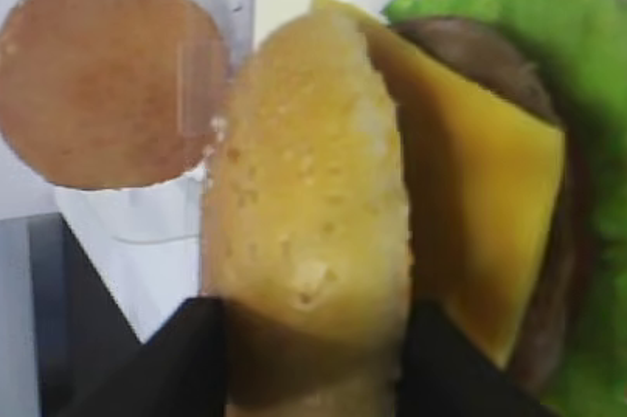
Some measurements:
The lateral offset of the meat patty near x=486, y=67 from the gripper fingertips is three centimetres right.
